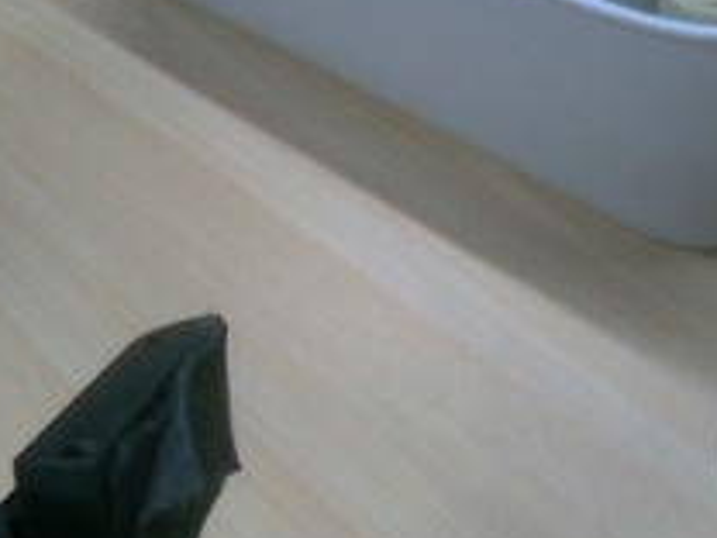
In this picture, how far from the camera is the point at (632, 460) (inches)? Approximately 6.8 inches
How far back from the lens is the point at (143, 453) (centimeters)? Approximately 7.4 centimeters
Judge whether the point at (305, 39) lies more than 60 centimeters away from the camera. No
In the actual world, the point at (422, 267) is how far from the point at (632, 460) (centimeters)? Approximately 8.0 centimeters
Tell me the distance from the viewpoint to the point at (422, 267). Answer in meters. Approximately 0.219 meters
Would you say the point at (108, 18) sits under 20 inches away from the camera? Yes
